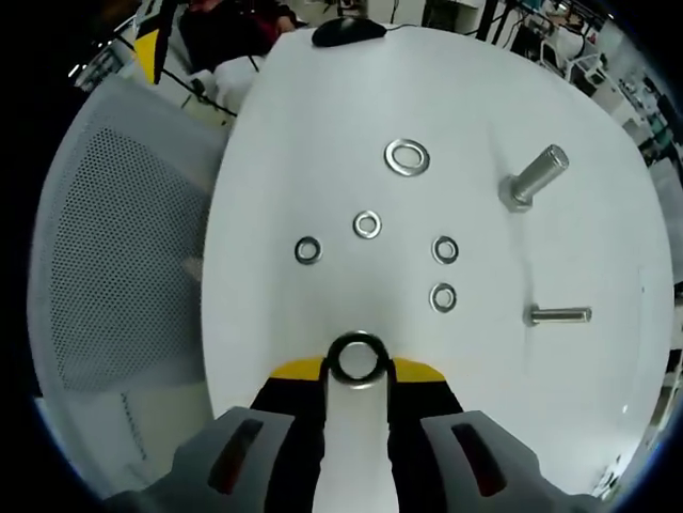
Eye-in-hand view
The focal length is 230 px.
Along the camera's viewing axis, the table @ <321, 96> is 178 millimetres out.
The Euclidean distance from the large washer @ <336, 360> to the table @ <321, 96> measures 227 millimetres.
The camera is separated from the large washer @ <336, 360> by 129 millimetres.
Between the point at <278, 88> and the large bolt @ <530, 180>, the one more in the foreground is the large bolt @ <530, 180>.
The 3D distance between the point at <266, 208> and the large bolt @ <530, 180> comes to 194 millimetres.
